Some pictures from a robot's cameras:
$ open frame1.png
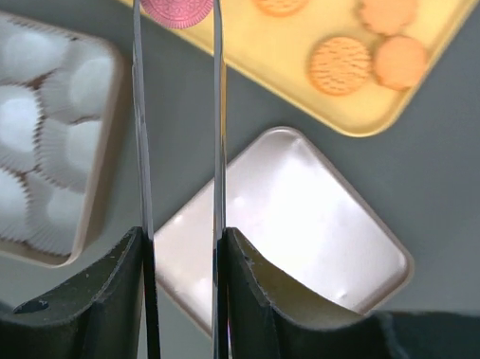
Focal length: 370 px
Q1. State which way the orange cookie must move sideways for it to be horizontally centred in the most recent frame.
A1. Left.

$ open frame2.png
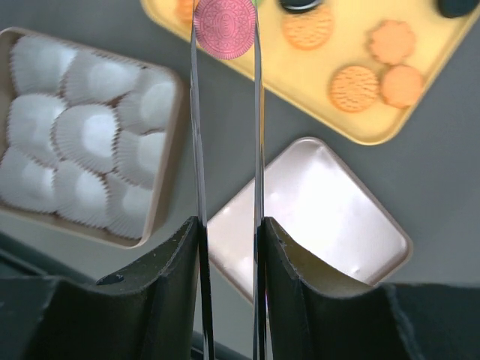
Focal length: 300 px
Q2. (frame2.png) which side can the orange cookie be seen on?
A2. Right.

